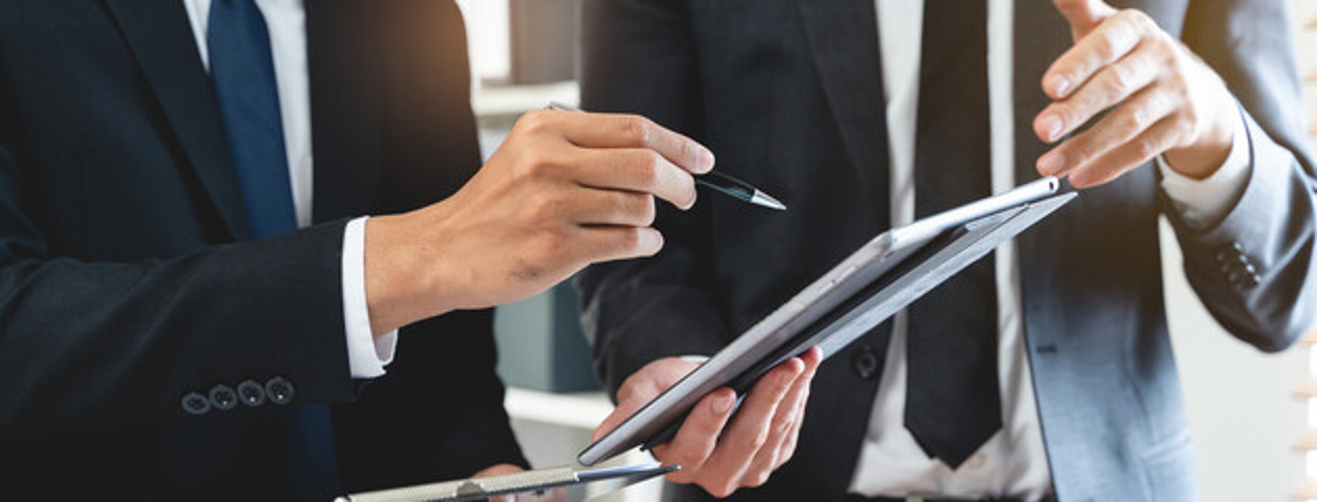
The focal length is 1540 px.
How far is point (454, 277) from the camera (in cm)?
72.6
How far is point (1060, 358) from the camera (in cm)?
96.8
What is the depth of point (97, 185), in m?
0.843
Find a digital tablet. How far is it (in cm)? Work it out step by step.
Position in the image: (841, 304)
Endpoints: (578, 459), (1058, 183)
Apparent size = √((1058 − 578)² + (459 − 183)²) = 554 px
Real size ≈ 24.5 cm
Distance from the camera = focal length × real size ÷ apparent size = 1540 × 24.5 ÷ 554 = 68.1 cm
